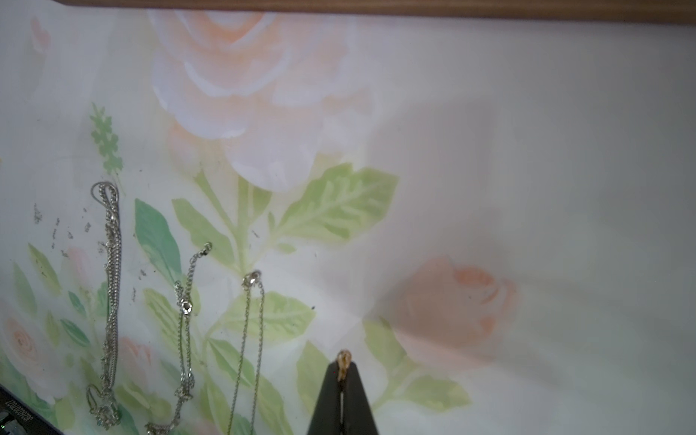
In this picture, how far from the camera is the spot at <176, 32>, in inches? Answer: 4.7
How far does the camera sit from the spot at <564, 163>, in inches? Answer: 3.3
Can you tell me whether the spot at <628, 138> or the spot at <434, 356> is closer to the camera? Answer: spot at <628, 138>
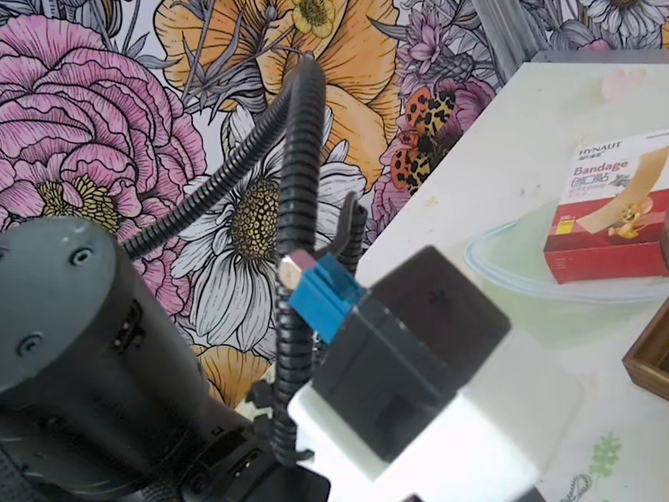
In this picture, how far from the camera is the spot at <470, 43>, in inches? Answer: 33.3
How far does the camera sit from the spot at <302, 415>, in inches? Answer: 4.5
Can you tell me whether the spot at <499, 206> or the spot at <99, 373> is closer to the camera? Answer: spot at <99, 373>
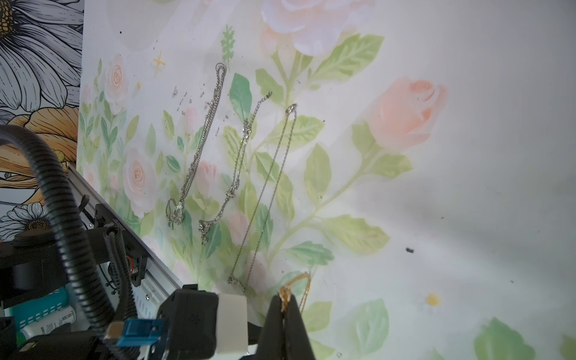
In this picture, how far from the camera is the spot at <200, 52>, in inches? Answer: 10.1
How far does the camera sit from the spot at <421, 44>, in inches? Answer: 5.6
Can you tell me whether the spot at <346, 181> or the spot at <422, 125> is closer to the camera? Answer: spot at <422, 125>
